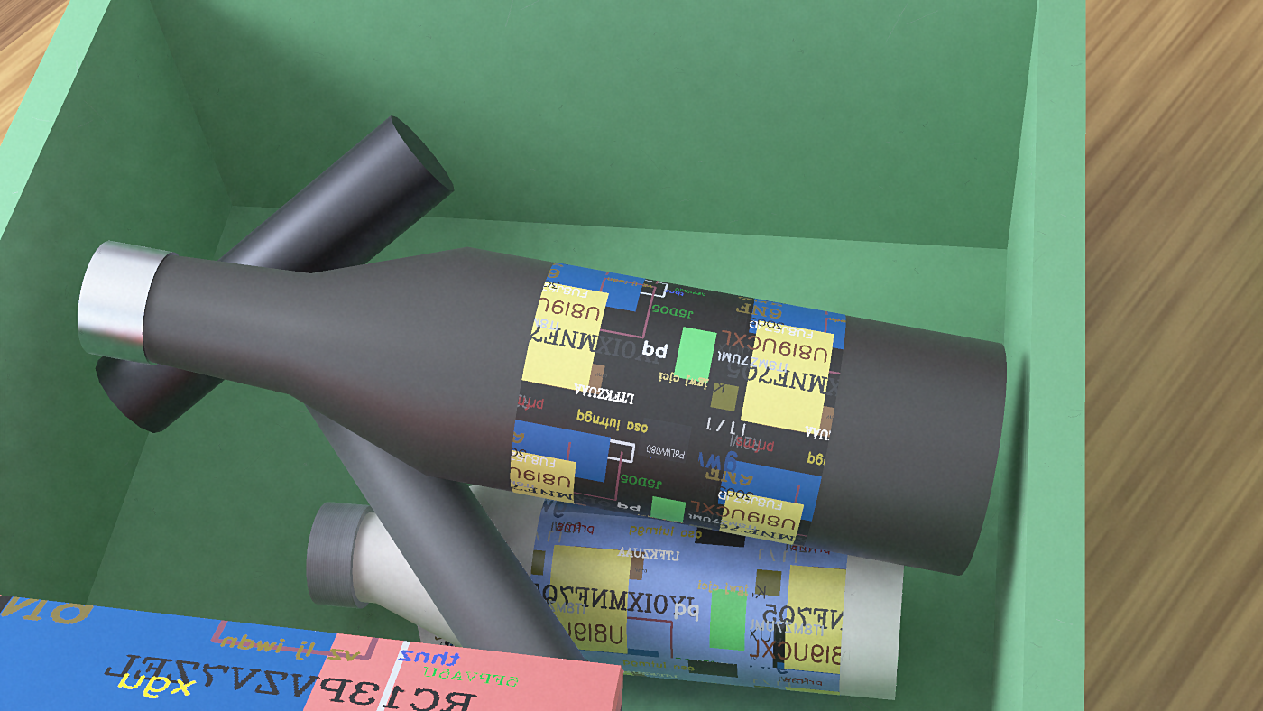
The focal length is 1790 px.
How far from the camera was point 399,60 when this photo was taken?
0.57 metres

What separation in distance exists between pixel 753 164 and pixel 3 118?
0.989 ft

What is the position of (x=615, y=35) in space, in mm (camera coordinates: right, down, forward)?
(-5, -98, 551)

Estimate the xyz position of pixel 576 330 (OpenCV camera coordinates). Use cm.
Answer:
(-1.3, -0.6, 43.5)

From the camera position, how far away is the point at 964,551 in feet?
1.43

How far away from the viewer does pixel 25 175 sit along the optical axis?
1.643 feet

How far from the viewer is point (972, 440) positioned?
427 mm

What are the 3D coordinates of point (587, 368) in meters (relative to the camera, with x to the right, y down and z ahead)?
(-0.011, 0.003, 0.432)

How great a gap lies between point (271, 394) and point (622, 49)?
0.16 metres

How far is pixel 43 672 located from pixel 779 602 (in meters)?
0.19

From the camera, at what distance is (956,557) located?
43.8cm

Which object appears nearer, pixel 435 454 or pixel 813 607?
pixel 435 454

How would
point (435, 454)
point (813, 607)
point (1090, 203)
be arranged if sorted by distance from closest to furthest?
point (435, 454), point (813, 607), point (1090, 203)

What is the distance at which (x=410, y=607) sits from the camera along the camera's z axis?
505mm

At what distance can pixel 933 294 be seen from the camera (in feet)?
1.95

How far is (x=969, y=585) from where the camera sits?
20.85 inches

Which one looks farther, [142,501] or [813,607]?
[142,501]

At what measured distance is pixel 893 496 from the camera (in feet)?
1.41

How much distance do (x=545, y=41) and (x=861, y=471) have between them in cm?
19.7

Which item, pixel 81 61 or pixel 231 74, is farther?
pixel 231 74

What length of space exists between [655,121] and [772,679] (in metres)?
0.19

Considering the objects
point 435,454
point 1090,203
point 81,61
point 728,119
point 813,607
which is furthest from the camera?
point 1090,203
